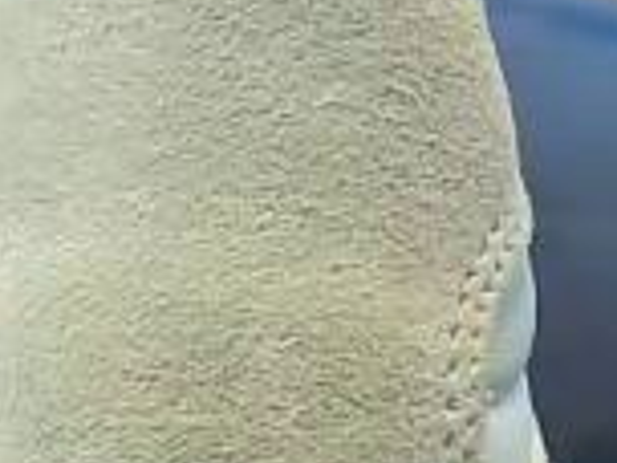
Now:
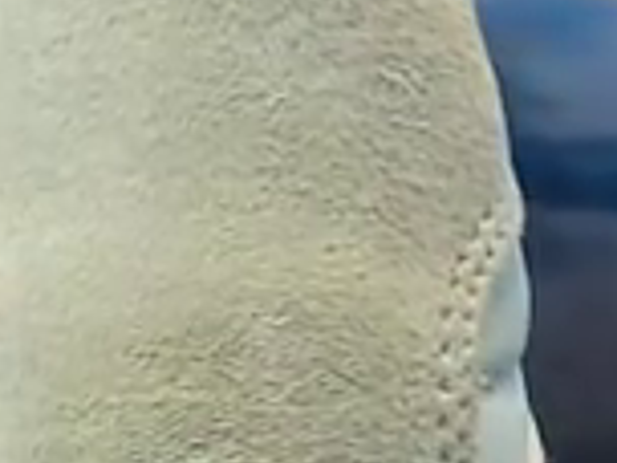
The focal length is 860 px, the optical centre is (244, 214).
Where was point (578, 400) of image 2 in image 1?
[579, 396]
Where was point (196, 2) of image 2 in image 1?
moved
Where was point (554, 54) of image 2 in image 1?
[555, 57]
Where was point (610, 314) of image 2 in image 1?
[611, 314]
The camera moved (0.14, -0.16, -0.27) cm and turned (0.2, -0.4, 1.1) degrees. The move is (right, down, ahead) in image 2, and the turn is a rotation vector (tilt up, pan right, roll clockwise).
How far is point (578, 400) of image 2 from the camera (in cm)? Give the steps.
Same point in image 1: (579, 396)
Lens distortion: too large to triangulate
Depth by eye ≈ 20.1 cm
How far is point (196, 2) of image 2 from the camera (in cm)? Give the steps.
Same point in image 1: it moved, so can't triangulate
Depth by eye ≈ 7.5 cm
